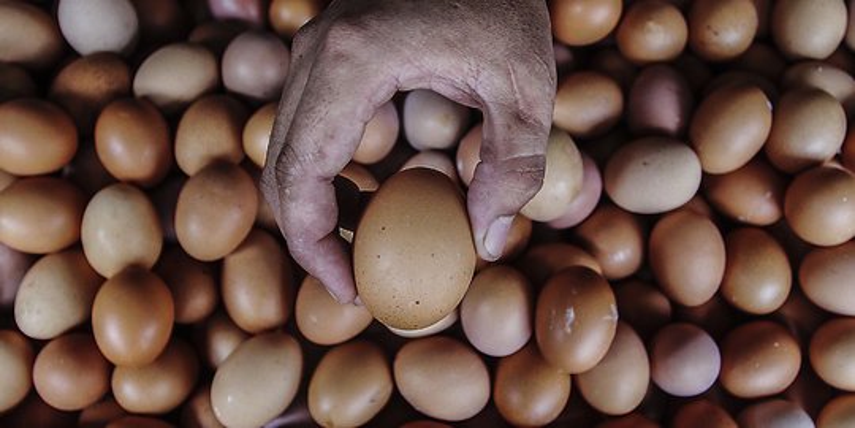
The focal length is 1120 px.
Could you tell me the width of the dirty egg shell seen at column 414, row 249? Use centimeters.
Close to 4.3 cm.
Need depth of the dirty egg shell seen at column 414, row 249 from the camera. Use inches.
Around 15.4 in.
